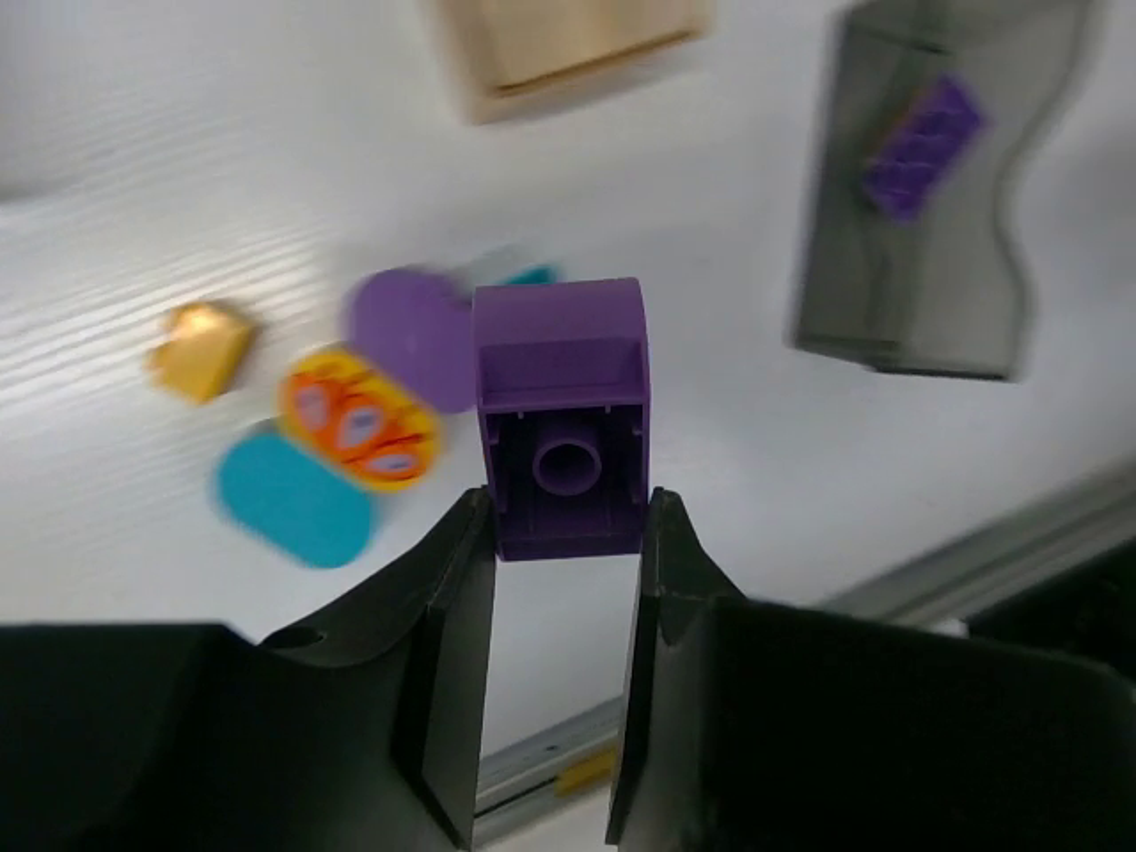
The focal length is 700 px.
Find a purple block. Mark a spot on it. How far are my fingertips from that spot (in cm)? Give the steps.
Where the fingertips would meet: at (539, 510), depth ≈ 14.9 cm
Purple block: at (567, 402), depth ≈ 12.3 cm
Forward = object depth − fingertip depth = 12.3 − 14.9 = -2.6 cm
Right of the fingertips ≈ 0.6 cm
Down from the fingertips ≈ -2.2 cm
Distance = √(forward² + right² + down²) = √((-2.6)² + 0.6² + (-2.2)²) = 3.5 cm
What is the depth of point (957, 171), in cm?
32.7
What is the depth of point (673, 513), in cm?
12.6
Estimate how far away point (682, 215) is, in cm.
30.9
